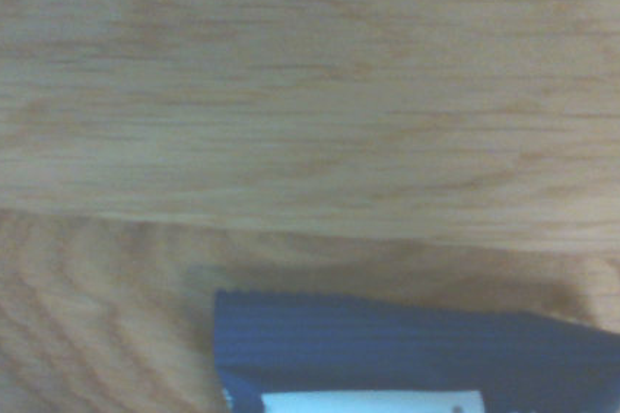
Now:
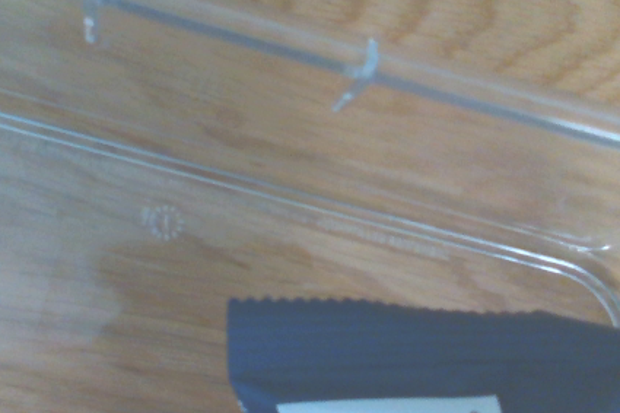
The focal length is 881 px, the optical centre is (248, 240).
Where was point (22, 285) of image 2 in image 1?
out of view
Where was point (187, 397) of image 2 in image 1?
out of view
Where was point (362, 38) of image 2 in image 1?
out of view
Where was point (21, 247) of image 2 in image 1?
out of view
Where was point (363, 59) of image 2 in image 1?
out of view
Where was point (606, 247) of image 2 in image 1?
out of view
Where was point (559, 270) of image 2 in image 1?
out of view
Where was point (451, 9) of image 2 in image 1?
out of view
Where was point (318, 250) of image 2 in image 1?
out of view
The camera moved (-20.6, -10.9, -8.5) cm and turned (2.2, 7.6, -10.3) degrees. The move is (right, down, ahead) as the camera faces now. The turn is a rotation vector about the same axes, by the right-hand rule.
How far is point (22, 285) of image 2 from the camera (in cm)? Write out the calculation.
Same point in image 1: out of view, so can't triangulate
Estimated depth ≈ 18.7 cm
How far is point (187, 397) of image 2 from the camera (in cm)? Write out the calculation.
Same point in image 1: out of view, so can't triangulate
Estimated depth ≈ 19.3 cm
